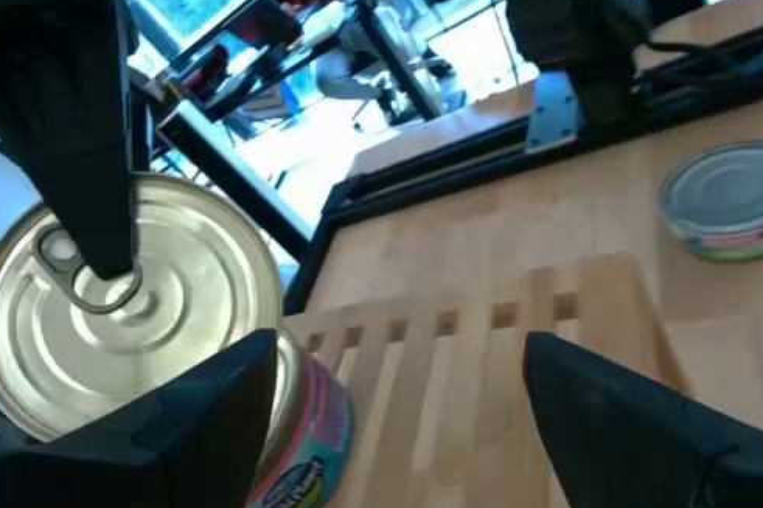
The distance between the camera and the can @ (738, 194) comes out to 32.9 centimetres.
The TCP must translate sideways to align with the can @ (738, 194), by 24.1 centimetres right.
